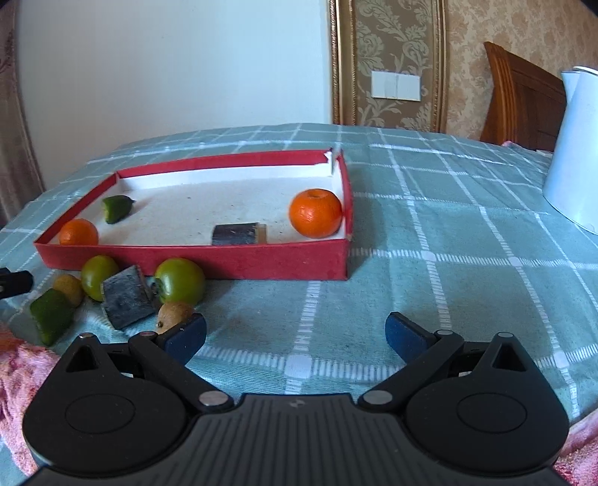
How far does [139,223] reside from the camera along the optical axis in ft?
0.89

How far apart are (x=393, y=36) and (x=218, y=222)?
0.83 metres

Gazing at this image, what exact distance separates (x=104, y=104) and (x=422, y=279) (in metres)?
1.09

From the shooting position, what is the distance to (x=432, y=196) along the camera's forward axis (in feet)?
0.97

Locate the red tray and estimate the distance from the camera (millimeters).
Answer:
(261, 261), 183 millimeters

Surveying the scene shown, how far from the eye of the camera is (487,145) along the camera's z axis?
0.53 meters

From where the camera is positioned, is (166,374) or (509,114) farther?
(509,114)

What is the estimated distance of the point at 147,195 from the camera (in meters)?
0.33

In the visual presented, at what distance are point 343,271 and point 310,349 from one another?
2.42 inches

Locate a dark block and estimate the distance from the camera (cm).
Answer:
(125, 297), 15.0 cm

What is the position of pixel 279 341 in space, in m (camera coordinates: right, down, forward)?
(-0.010, 0.052, 0.153)

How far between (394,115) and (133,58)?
0.90 metres

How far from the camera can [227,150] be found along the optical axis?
18.95 inches

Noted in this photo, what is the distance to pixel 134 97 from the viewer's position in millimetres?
740

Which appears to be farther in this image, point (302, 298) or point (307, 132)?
point (307, 132)

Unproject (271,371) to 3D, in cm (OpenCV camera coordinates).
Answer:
(-1.3, 6.4, 13.8)

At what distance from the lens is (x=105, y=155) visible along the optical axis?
594mm

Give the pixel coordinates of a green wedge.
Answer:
(51, 316)

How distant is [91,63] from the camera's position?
0.62 meters
